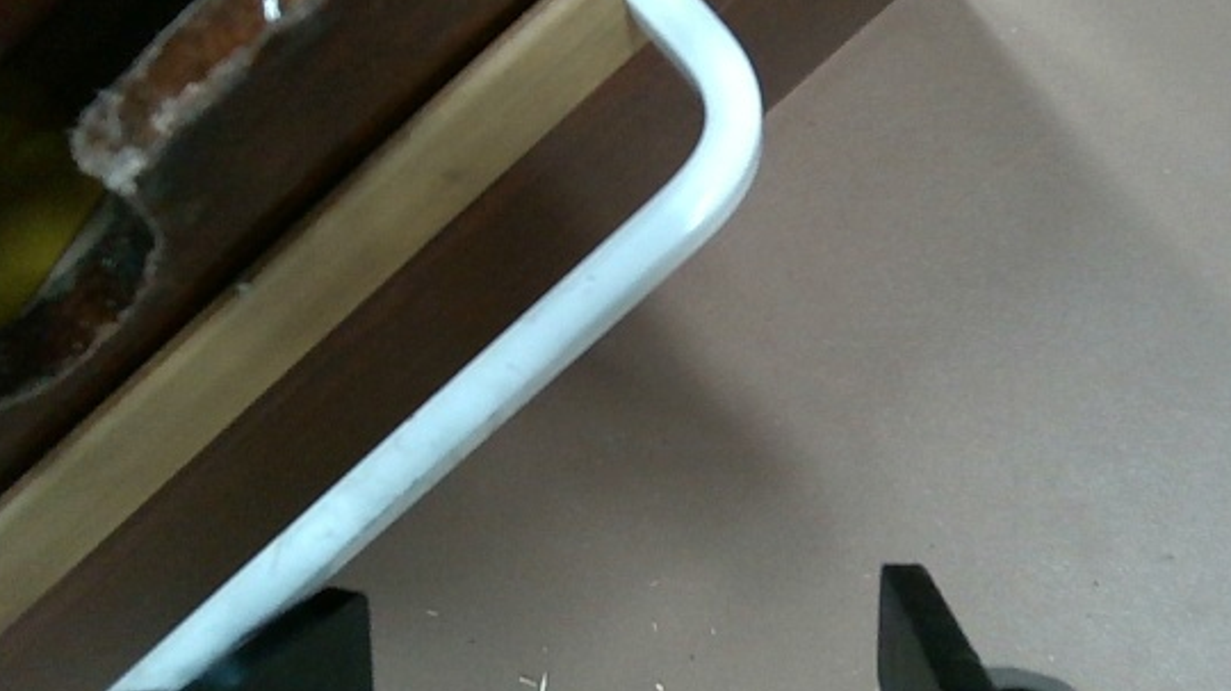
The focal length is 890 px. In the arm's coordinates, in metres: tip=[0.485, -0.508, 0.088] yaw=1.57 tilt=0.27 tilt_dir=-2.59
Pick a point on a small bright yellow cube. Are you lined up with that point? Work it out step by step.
Small bright yellow cube: pixel (5, 265)
Going straight down, the gripper lands at: (691, 532)
Gap right in the image ≈ -0.057 m
Gap up in the image ≈ 0.056 m
Image right, in the arm's axes = (cos(yaw), sin(yaw)) = (cos(1.57), sin(1.57)) = (0.001, 1.000)
Image up, in the arm's axes = (-sin(yaw), cos(yaw)) = (-1.000, 0.001)
Move = gap right · image right + gap up · image up = -0.057 · (0.001, 1.000) + 0.056 · (-1.000, 0.001) = (-0.056, -0.057) m
New position = tip + move = (0.485, -0.508) + (-0.056, -0.057) = (0.429, -0.565) m
Length of the move = √((-0.056)² + (-0.057)²) = 0.080 m
Lined up (within 0.02 m)? 0.080 ≥ 0.02, so no
